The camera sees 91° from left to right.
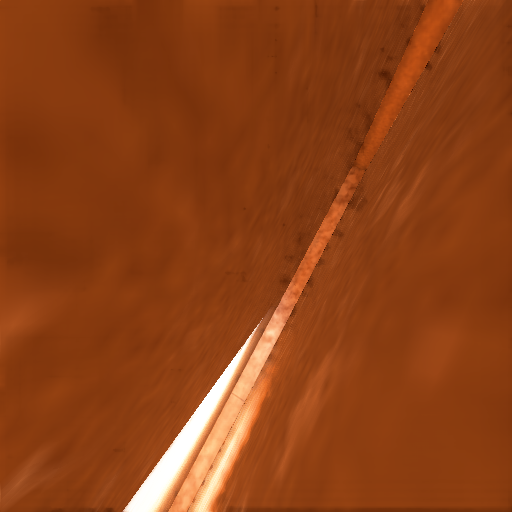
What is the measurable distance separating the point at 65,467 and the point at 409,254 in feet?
0.53

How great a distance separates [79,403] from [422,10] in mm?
1027

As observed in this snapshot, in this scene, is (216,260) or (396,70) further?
(396,70)

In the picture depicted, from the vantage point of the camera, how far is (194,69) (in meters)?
0.06

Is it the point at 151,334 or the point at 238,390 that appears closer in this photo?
the point at 151,334

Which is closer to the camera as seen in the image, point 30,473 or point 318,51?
point 30,473

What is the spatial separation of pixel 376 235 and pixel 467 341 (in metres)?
0.14

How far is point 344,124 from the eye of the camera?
35.6cm

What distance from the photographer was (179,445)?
0.40 metres

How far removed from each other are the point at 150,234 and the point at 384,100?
1.22 metres

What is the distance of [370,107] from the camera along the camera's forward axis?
24.71 inches

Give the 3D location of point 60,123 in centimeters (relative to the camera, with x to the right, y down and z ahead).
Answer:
(-3.4, -2.3, 4.3)

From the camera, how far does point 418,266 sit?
0.267 feet

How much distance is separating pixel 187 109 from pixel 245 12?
0.03m

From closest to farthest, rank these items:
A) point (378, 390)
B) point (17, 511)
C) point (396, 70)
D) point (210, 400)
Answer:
1. point (378, 390)
2. point (17, 511)
3. point (210, 400)
4. point (396, 70)

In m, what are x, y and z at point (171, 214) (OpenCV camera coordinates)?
(-0.029, -0.014, 0.085)

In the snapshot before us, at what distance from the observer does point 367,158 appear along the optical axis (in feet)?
4.39

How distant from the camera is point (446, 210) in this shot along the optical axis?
8.3cm

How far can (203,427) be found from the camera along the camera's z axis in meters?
0.68

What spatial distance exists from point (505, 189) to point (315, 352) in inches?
5.59

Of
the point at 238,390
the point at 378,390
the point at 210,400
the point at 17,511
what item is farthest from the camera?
the point at 238,390

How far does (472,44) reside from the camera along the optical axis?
0.19 meters

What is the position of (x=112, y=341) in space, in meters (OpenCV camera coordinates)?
(-0.052, 0.031, 0.089)
